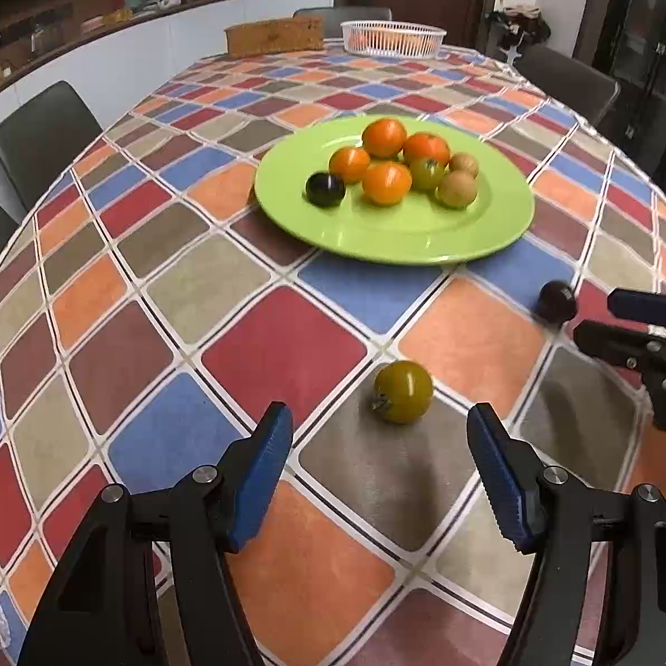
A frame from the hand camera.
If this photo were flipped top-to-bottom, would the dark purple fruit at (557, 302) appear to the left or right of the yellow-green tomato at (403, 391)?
Right
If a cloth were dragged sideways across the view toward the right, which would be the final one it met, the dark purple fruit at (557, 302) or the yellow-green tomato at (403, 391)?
The dark purple fruit
